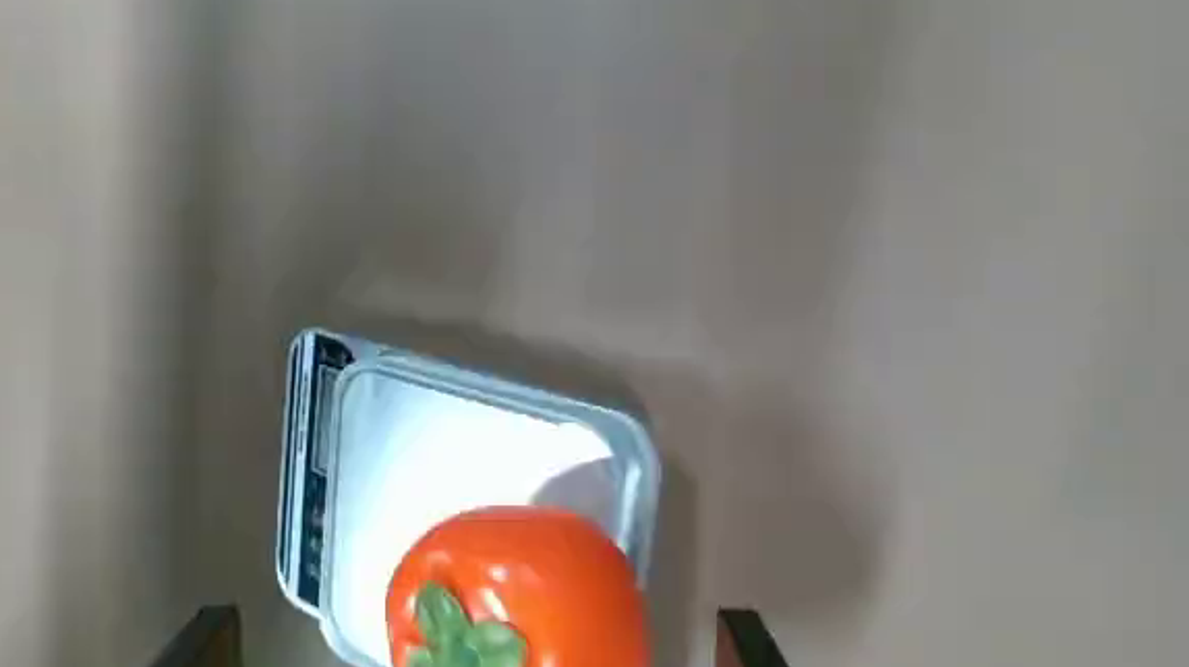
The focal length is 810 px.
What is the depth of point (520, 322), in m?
0.33
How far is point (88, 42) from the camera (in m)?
0.49
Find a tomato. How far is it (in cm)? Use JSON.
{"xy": [518, 643], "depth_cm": 22.4}
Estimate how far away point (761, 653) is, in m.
0.12
